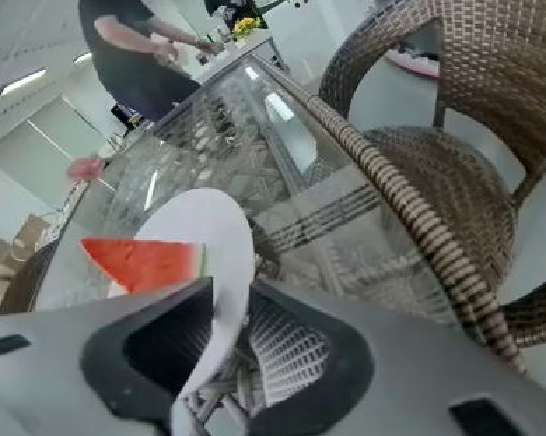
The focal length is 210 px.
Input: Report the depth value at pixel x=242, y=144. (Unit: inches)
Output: 8.2 in.
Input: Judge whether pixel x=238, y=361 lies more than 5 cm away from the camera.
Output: yep
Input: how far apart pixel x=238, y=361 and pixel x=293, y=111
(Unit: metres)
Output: Close to 0.200 m.
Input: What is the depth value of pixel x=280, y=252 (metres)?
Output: The depth is 0.128 m.
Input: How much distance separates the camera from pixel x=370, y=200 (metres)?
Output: It's about 0.114 m away.
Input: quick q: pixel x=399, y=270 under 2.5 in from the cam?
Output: nope
